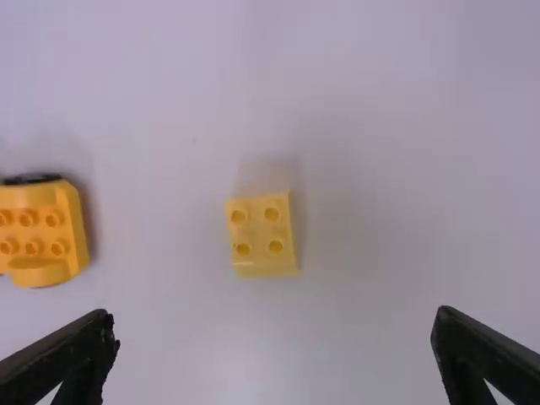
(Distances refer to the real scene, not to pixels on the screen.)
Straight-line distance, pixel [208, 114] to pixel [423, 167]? approximately 112 mm
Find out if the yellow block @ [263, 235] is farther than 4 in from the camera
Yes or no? yes
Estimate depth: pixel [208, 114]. approximately 172 mm
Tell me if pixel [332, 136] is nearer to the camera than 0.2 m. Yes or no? yes
